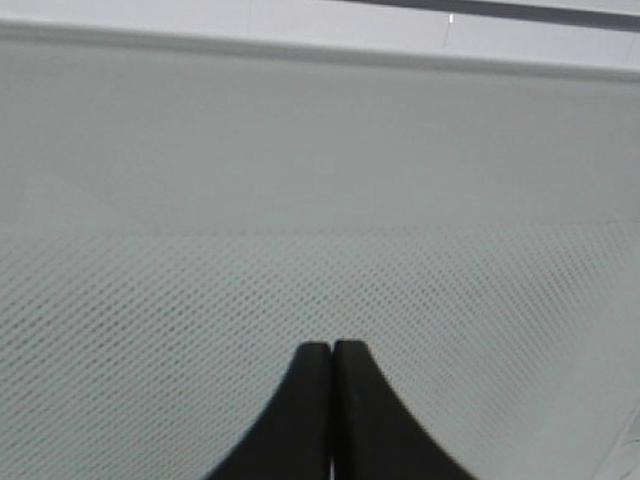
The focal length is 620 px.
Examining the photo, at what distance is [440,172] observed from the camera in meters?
0.164

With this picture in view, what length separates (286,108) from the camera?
145mm

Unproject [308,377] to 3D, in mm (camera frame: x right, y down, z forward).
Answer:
(-2, 22, 101)

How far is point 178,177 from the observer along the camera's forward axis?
147mm

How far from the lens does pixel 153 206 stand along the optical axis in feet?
0.489

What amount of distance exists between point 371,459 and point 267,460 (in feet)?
0.043

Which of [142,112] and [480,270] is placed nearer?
[142,112]

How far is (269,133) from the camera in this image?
0.147 meters

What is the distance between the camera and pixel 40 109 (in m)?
0.132

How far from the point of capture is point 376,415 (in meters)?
0.089

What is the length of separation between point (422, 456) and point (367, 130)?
3.61 inches

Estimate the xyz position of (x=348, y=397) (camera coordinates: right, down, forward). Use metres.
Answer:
(0.004, 0.024, 0.095)

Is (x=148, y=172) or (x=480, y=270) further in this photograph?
(x=480, y=270)

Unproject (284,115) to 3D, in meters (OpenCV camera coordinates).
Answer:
(-0.008, -0.029, 0.145)

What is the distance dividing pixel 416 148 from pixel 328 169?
2.4cm

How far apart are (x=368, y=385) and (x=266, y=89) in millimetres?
75

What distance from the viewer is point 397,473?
75mm

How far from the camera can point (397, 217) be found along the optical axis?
168 mm
